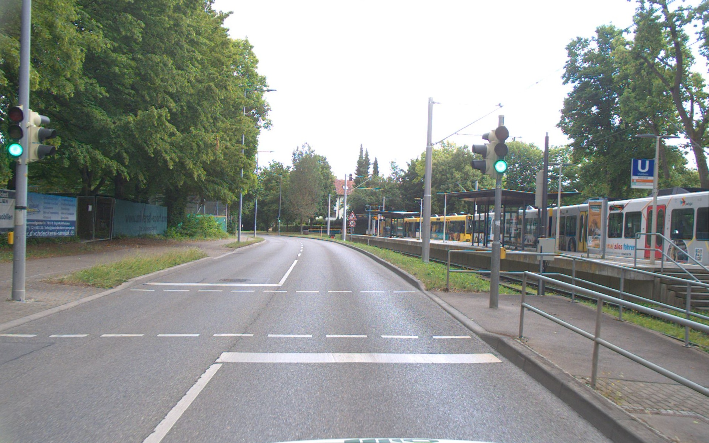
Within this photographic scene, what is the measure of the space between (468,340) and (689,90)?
109ft

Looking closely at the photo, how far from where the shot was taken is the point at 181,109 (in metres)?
22.4

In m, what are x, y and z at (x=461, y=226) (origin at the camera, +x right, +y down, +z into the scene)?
(9.80, 0.81, 57.98)

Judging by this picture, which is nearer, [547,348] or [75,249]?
[547,348]

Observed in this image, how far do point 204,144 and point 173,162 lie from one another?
5.07 feet

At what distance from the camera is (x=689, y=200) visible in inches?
860

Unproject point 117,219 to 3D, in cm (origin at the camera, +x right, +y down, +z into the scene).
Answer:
(-1248, 6, 3068)

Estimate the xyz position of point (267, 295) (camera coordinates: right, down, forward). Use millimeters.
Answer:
(-1996, 1584, 12853)

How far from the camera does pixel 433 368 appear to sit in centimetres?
640

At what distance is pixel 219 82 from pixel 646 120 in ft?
87.4

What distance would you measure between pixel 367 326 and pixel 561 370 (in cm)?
376

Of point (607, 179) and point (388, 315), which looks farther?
point (607, 179)

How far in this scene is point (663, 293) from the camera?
16.5m

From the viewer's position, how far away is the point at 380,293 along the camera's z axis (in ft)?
43.6

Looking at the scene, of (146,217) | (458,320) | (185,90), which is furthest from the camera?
(146,217)

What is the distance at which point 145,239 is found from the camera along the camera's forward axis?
34.6 meters

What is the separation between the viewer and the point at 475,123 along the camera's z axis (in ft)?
85.0

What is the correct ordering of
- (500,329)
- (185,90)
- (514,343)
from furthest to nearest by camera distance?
(185,90)
(500,329)
(514,343)

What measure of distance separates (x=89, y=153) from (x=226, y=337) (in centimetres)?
1290

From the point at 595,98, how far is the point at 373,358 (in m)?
39.5

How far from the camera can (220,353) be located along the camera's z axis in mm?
7069

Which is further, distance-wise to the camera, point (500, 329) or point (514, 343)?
point (500, 329)

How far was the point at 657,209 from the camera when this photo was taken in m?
24.1
